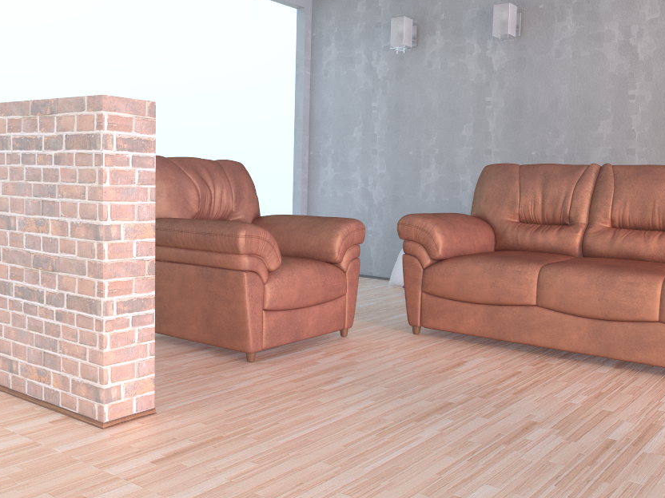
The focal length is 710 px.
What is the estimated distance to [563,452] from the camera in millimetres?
2160

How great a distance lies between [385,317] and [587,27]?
2.48m

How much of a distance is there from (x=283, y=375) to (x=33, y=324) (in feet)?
3.24

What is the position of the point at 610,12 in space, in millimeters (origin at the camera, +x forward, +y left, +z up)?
(4743, -1886, 1609)

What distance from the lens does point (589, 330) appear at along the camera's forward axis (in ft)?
10.6

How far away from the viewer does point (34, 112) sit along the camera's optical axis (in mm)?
2442

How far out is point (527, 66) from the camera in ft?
16.8

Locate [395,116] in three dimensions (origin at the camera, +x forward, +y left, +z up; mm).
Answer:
(5848, -520, 1101)

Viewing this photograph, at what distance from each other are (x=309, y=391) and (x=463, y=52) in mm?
3562

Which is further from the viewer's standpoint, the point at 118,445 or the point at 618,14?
the point at 618,14

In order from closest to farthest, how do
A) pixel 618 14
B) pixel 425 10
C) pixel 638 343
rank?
pixel 638 343, pixel 618 14, pixel 425 10

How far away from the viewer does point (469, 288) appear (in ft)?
11.7

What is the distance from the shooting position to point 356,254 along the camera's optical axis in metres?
3.70

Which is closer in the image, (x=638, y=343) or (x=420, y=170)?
(x=638, y=343)

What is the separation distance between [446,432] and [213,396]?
891mm

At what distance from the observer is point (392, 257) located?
5943 millimetres

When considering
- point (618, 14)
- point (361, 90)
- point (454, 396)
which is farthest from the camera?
point (361, 90)

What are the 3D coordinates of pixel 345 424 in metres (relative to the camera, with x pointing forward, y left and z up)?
(2.38, -0.04, -0.59)

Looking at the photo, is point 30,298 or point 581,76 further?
point 581,76

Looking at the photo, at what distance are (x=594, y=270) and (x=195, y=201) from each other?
6.49ft

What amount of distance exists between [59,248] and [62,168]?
0.87 feet

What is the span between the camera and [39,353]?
2.51 metres

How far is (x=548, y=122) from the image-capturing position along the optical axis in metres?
5.05
